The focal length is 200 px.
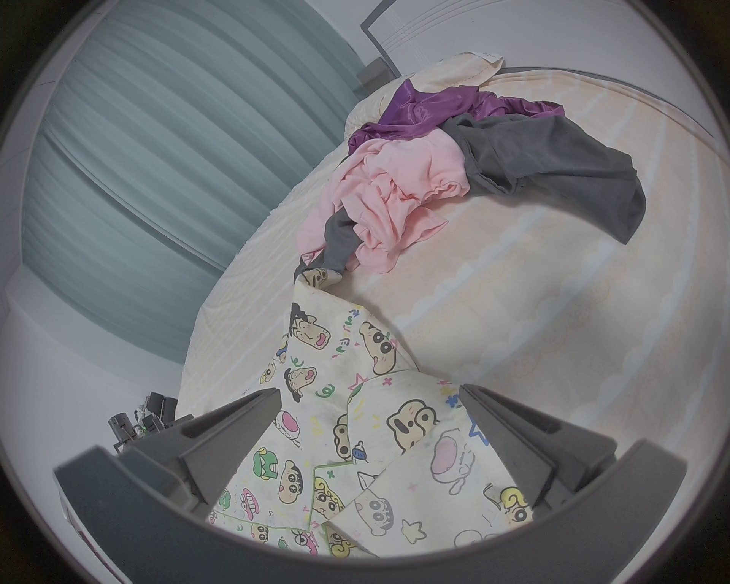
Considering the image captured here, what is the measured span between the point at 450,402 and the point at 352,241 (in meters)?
0.207

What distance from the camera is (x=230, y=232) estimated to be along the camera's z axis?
120.5 centimetres

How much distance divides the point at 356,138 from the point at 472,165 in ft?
0.577

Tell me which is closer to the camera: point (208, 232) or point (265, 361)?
point (265, 361)

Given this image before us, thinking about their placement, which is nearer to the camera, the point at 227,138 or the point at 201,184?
the point at 227,138

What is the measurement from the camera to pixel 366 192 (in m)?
0.223

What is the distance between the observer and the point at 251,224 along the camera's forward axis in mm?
1235

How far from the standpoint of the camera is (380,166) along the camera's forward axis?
215mm

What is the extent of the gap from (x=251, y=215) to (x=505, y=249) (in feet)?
4.794

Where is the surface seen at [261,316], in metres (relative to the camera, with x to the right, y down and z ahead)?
(-0.230, 0.054, 0.410)

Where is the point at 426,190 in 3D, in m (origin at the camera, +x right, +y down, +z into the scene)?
(0.071, -0.117, 0.206)

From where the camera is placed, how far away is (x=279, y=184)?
1.139m

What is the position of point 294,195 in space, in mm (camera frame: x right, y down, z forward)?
(-312, -433, 801)

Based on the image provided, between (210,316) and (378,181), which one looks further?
(210,316)

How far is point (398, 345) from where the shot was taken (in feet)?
0.590

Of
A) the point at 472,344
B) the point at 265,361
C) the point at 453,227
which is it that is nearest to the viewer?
the point at 472,344

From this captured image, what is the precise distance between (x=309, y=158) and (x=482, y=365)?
55.49 inches

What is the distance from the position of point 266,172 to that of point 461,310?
138.6cm

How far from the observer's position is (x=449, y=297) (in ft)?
0.584

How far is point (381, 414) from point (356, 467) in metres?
0.061

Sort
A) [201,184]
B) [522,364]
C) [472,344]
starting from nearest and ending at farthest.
[522,364] < [472,344] < [201,184]

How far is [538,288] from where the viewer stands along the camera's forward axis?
13.0 centimetres

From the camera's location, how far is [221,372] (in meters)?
0.431
